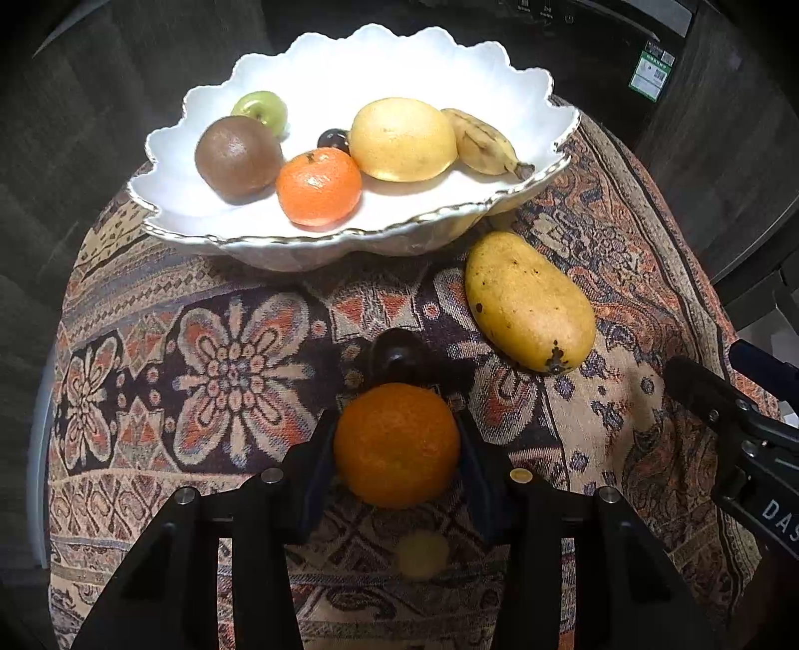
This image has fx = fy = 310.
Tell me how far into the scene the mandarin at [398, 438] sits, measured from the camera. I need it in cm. roughly 9.1 cm
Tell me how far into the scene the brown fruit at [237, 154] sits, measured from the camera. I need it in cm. roughly 13.9 cm
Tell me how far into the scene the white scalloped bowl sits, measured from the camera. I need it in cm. roughly 19.9 cm
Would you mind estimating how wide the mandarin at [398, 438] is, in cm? roughly 4.2 cm
